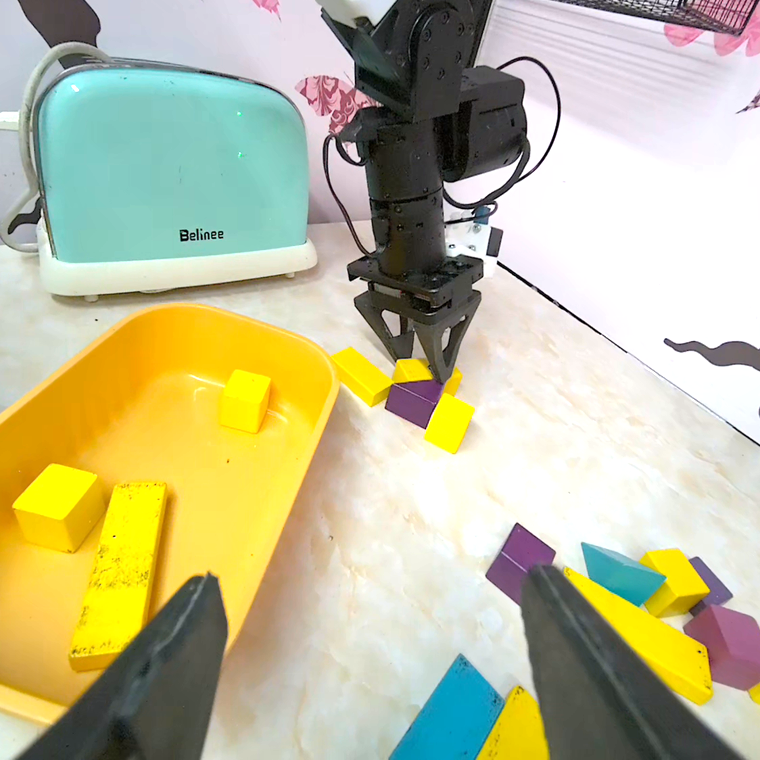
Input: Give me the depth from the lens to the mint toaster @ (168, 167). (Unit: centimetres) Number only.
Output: 41.3
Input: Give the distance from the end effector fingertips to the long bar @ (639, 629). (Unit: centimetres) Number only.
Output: 28.0
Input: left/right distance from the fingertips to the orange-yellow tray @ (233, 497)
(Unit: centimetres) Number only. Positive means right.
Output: -9.6
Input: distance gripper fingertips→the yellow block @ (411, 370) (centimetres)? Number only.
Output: 32.5
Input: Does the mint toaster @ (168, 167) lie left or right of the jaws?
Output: left
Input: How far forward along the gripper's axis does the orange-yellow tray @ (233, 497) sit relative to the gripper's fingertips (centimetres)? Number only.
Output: 16.7
